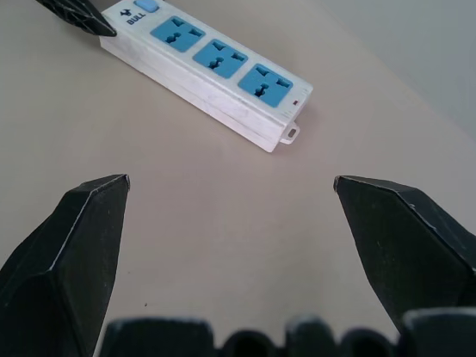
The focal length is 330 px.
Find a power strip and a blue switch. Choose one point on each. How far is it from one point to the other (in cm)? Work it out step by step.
Power strip: at (247, 92), depth ≈ 24.2 cm
Blue switch: at (144, 2), depth ≈ 27.2 cm
Gap across the image ≈ 11.5 cm
Depth gap = 27.2 - 24.2 = 3.0 cm
Distance = √(gap across the image² + depth gap²) = √(11.5² + 3.0²) = 11.9 cm
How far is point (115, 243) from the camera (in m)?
0.090
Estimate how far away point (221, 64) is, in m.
0.253
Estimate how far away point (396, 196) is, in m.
0.073
